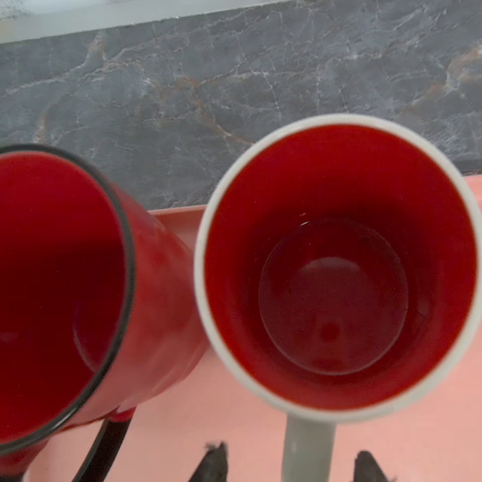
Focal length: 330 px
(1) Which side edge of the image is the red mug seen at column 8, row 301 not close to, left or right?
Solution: right
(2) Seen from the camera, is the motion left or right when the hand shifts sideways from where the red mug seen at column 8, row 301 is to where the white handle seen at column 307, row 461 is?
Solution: right
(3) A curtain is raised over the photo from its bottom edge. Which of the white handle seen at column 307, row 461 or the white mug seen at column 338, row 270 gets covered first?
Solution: the white handle
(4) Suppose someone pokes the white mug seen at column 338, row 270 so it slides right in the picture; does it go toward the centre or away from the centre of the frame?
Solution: away from the centre
